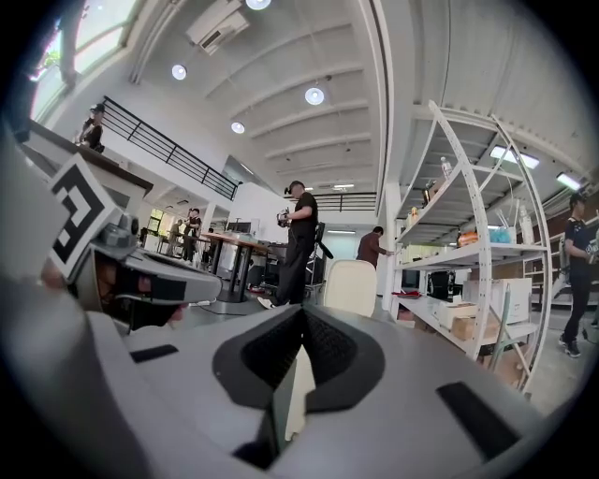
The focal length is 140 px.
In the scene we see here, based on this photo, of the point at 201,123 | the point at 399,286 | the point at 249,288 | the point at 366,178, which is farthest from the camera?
the point at 366,178

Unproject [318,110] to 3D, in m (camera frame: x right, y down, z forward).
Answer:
(0.622, -4.314, 3.888)

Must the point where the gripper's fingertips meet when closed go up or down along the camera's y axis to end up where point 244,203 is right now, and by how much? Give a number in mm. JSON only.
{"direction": "up", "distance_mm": 1302}

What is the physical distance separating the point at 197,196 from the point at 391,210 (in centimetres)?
612.9

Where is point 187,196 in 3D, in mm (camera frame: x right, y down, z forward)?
(-4768, -1674, 4935)

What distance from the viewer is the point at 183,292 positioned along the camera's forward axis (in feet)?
0.328

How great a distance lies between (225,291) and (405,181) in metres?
3.716

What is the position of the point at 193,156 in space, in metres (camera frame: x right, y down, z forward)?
(-3.967, -2.956, 4.078)

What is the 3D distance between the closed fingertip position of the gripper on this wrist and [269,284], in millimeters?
2206

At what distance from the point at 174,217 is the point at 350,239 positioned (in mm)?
8121

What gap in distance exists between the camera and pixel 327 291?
1.682 ft

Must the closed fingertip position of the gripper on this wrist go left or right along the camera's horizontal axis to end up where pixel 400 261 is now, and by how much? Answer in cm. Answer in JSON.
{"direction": "right", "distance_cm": 149.8}

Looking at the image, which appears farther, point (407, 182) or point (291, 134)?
point (291, 134)

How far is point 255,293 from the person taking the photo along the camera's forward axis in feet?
7.187

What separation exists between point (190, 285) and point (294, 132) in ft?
20.711

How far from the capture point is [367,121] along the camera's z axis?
3728 mm

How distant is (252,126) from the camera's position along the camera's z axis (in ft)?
15.878

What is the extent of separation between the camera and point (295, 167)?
640.5cm

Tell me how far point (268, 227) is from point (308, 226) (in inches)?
114.95

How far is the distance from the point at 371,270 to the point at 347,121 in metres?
5.543

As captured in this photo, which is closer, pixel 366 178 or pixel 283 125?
pixel 283 125

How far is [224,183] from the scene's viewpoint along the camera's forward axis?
17.342 feet

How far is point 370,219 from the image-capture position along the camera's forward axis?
412.5 centimetres

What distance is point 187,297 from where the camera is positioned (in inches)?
4.04

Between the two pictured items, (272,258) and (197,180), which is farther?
(197,180)

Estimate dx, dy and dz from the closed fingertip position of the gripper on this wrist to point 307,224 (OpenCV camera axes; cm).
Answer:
(9.0, -20.2, 157.2)

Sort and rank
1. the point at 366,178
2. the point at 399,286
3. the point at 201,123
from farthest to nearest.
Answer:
the point at 366,178 > the point at 201,123 > the point at 399,286
